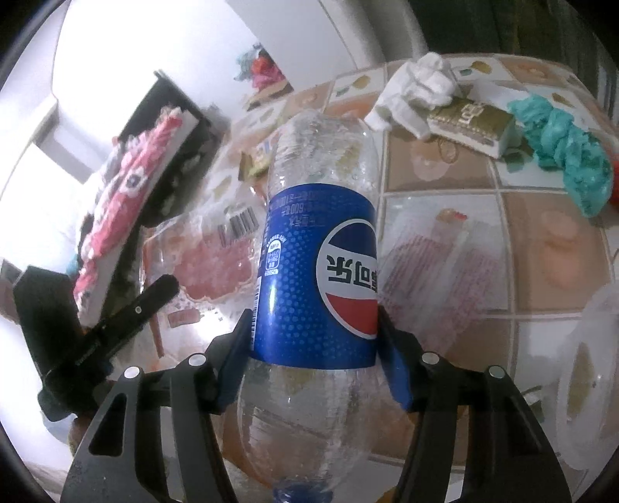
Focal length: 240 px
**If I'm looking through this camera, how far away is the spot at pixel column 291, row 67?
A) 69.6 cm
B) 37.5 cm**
A

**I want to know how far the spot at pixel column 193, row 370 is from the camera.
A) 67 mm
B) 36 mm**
A

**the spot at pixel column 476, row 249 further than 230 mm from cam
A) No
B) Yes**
A

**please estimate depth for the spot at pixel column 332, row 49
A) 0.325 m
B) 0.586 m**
B

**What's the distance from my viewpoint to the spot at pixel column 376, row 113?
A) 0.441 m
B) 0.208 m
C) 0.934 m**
B

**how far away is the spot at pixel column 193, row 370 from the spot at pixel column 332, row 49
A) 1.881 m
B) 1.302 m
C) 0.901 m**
C

